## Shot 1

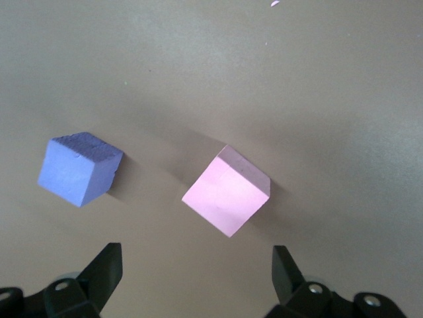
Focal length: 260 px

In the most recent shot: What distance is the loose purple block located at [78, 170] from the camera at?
~0.28 m
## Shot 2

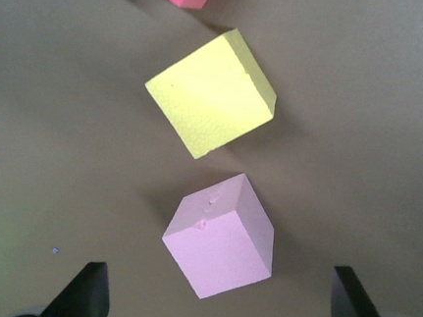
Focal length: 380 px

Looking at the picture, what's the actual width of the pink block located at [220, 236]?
~0.08 m
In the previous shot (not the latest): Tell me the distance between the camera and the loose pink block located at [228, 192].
~0.25 m
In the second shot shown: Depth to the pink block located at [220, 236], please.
~0.27 m
